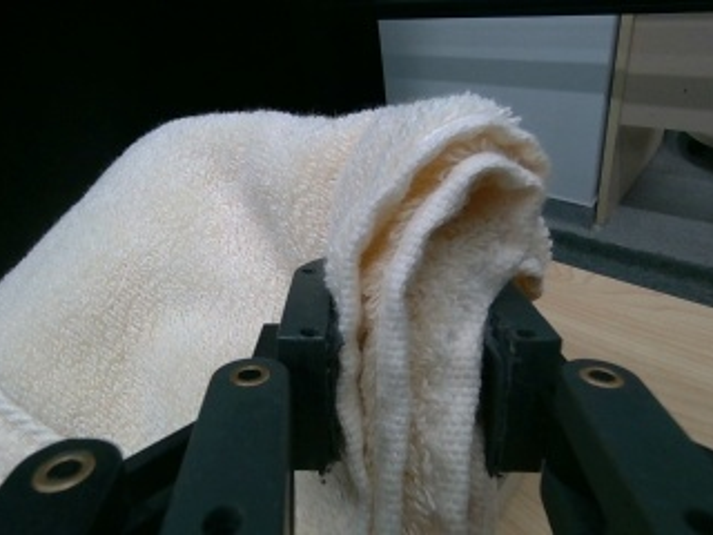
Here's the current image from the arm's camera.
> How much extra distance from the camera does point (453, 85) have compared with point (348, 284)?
~138.3 cm
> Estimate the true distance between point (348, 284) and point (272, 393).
~2.3 cm
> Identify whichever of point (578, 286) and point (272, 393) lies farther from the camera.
point (578, 286)
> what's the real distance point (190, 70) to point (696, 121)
~117.5 cm
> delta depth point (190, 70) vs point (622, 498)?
~92.7 cm
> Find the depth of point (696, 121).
~116.7 cm
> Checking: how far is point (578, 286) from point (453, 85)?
~115.9 cm
